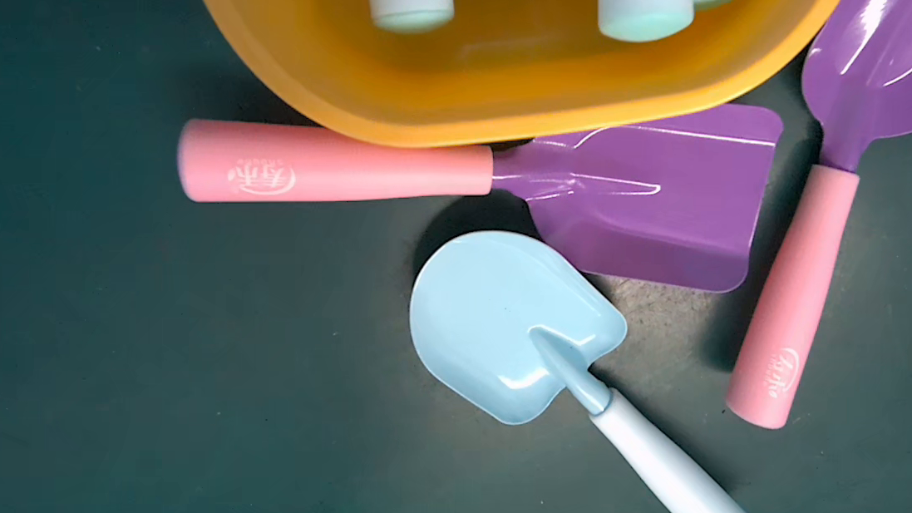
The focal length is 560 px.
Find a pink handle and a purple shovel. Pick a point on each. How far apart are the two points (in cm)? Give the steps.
Pink handle: at (786, 314), depth ≈ 23.1 cm
Purple shovel: at (643, 196), depth ≈ 21.8 cm
Offset across the image ≈ 7.7 cm
Depth offset = 23.1 − 21.8 = 1.3 cm
Distance = √(offset across the image² + depth offset²) = √(7.7² + 1.3²) = 7.8 cm
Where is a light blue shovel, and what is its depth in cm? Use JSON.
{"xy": [515, 325], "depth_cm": 23.5}
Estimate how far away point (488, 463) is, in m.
0.274
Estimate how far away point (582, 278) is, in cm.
22.2
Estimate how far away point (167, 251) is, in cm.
22.2
